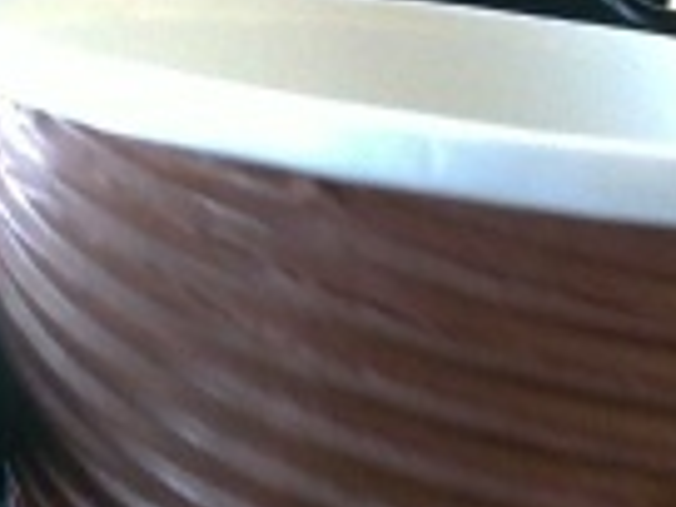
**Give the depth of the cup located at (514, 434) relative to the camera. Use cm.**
Roughly 6.5 centimeters.

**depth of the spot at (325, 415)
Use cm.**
Close to 6.2 centimeters.

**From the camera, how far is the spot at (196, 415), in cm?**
6.1 centimeters.

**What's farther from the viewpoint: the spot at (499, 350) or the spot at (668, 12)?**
That would be the spot at (668, 12).

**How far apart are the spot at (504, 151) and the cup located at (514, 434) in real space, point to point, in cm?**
2.2 centimeters or so.

